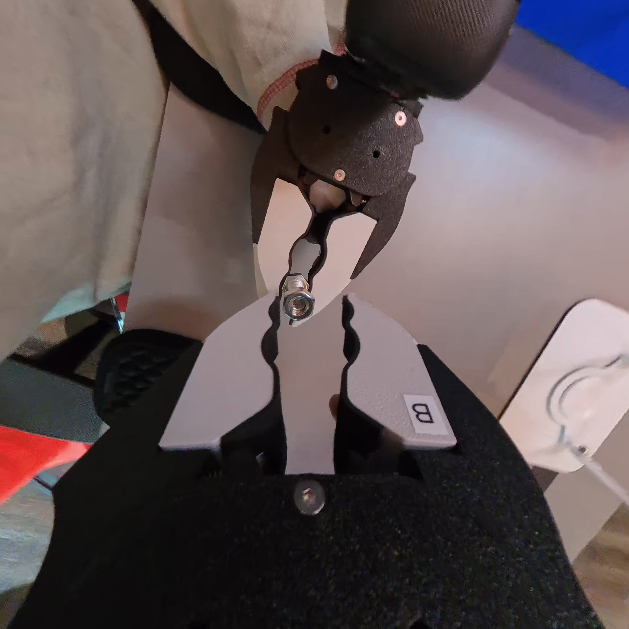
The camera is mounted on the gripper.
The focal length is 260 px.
Input: What distance is point <17, 62> from the camera at in centimeters?
Output: That's 14.2 cm.
Input: Is the camera more than 47 cm away from point <19, 473>? (yes/no)
Output: yes
Input: Tell me the distance between the camera and point <136, 454>. Give it in centimeters.
Output: Depth: 6.0 cm.
Input: How far off is point <240, 57> from whoever took this picture in centimeters?
Output: The camera is 17.1 cm from point <240, 57>.
